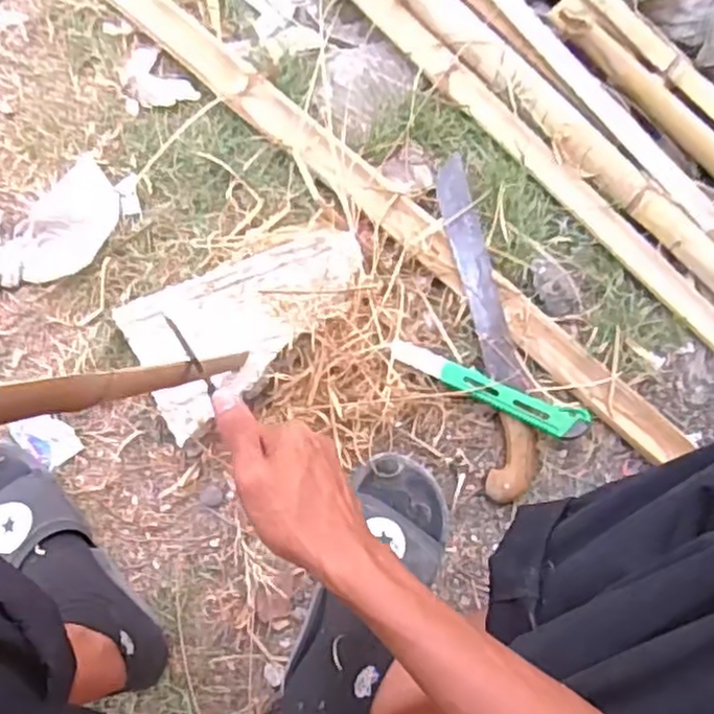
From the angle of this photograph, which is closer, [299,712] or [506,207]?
[299,712]

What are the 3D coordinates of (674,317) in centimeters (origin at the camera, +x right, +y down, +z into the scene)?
(30.3, -3.0, 71.6)

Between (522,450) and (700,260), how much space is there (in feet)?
0.846

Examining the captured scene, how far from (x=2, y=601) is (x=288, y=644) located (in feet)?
1.006

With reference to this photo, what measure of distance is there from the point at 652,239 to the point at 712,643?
18.26 inches

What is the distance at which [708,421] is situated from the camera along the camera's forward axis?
27.60 inches

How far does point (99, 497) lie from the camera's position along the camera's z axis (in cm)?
66.2

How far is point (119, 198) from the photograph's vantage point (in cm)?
71.5

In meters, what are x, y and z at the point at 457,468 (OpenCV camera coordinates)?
(0.095, 0.113, 0.685)

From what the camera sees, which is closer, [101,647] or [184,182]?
[101,647]

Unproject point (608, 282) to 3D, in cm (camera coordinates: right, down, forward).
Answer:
(24.1, -6.3, 72.5)

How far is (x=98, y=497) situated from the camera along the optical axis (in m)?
0.662

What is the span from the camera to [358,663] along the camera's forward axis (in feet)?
1.640

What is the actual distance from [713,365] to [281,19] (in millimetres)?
544

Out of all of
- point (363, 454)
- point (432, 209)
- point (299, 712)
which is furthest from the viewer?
point (432, 209)

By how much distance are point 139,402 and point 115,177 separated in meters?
0.216

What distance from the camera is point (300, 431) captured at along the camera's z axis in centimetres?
42.3

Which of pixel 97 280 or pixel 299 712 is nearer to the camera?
pixel 299 712

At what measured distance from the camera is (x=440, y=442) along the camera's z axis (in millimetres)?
692

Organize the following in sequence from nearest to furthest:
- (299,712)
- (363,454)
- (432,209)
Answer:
(299,712) < (363,454) < (432,209)

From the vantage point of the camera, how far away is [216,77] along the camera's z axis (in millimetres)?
754

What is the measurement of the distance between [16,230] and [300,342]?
303 millimetres

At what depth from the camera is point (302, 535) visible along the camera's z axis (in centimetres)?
38.1
